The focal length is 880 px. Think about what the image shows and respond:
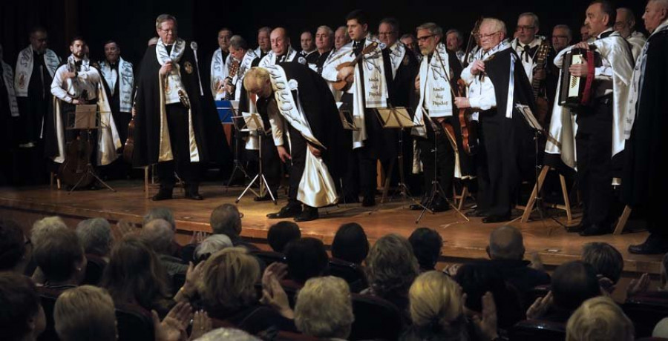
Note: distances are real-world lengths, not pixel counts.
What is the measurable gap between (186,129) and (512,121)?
12.4 ft

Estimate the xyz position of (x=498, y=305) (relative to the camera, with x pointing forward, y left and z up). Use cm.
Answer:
(396, -74, -61)

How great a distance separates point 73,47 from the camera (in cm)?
1134

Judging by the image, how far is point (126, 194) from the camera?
10.7 m

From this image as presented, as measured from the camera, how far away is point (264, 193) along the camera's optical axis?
995cm

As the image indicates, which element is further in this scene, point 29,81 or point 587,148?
point 29,81

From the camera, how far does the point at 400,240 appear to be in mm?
4066

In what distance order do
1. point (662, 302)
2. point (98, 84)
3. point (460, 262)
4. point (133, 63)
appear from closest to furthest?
point (662, 302) → point (460, 262) → point (98, 84) → point (133, 63)

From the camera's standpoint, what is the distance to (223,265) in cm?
358

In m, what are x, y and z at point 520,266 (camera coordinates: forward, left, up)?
(4.55, -0.96, -0.50)

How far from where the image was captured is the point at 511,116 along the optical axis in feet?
25.5

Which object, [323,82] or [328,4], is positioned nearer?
[323,82]

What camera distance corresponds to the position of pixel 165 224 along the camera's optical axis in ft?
16.5

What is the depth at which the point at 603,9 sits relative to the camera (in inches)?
274

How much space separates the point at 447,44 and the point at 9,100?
6.17 m

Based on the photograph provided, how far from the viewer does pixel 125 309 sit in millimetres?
3535

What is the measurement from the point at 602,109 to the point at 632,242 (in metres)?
1.11

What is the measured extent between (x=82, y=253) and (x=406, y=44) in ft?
22.9

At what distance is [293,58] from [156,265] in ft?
20.6

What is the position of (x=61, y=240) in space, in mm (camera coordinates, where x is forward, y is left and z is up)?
(4055, 1249, -322)

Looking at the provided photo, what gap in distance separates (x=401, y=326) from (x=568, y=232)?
13.0ft

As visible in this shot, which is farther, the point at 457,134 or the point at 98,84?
the point at 98,84

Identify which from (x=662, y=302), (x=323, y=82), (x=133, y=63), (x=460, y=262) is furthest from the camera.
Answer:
(x=133, y=63)
